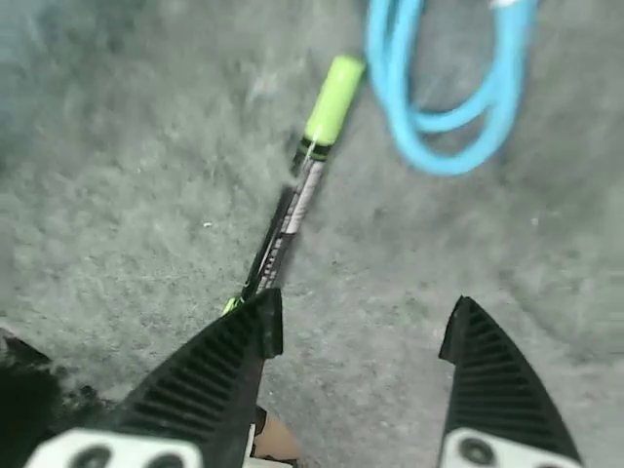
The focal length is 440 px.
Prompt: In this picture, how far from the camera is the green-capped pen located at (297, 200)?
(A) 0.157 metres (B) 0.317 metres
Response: (A)

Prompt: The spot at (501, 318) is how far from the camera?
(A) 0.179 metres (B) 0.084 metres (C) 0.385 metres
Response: (A)

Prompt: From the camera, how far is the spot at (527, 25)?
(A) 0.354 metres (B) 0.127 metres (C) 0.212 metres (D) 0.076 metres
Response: (B)

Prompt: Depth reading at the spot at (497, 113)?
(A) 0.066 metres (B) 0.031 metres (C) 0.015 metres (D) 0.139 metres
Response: (D)

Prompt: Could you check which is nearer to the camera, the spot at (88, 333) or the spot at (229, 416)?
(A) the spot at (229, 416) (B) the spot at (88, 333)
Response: (A)

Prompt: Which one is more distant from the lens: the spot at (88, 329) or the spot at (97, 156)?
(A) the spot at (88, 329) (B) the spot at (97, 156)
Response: (A)

